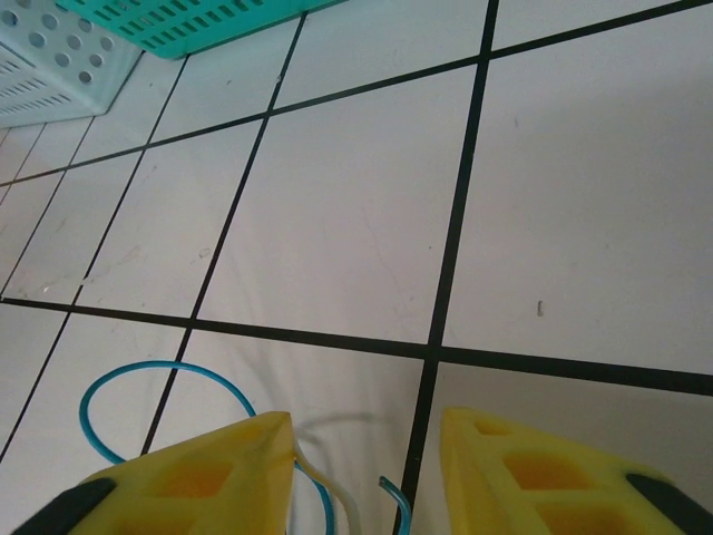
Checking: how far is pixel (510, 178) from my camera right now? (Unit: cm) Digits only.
12.1
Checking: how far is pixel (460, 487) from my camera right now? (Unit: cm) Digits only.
8.0
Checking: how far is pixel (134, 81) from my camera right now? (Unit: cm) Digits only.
31.1
